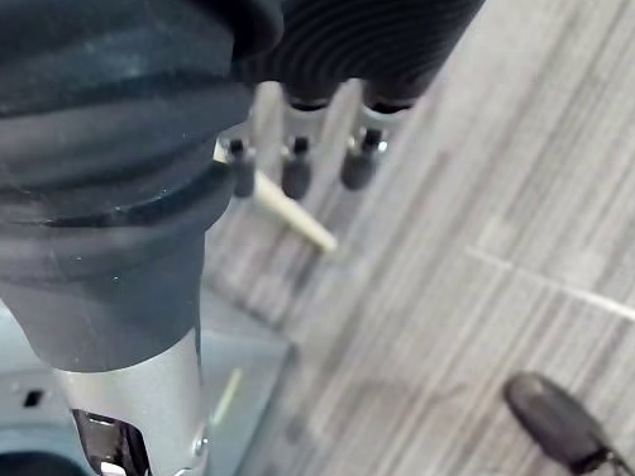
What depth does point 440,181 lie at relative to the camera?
62.7 cm

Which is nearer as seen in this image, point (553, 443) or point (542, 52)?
point (553, 443)

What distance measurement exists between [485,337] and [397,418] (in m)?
0.175

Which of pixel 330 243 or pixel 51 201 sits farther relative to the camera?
pixel 330 243

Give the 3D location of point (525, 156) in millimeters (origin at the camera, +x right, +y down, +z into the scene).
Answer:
(296, -117, 578)

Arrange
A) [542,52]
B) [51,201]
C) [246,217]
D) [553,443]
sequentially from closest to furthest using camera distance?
[51,201] → [553,443] → [542,52] → [246,217]

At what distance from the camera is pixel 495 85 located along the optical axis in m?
0.619

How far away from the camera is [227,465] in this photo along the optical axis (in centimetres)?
61.0

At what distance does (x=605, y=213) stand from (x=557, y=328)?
0.159 meters

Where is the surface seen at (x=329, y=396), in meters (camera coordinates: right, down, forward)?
(0.019, 0.263, 0.640)

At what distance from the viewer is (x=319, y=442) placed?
63.1cm

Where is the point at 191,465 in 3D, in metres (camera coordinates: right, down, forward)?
(-0.025, 0.046, 0.075)

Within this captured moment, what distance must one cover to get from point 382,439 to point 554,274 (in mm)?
338

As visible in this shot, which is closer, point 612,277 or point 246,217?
point 612,277

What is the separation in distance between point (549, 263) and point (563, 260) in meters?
0.016

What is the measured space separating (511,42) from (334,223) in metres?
0.393

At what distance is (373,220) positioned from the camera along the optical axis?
0.667 meters

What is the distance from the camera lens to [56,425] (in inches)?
13.34

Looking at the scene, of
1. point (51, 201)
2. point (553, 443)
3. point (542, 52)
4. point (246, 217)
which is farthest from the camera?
point (246, 217)

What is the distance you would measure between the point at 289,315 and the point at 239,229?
0.224m

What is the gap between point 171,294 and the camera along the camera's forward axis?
0.193ft

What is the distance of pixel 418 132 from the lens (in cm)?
66.2

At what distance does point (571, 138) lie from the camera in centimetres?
55.7
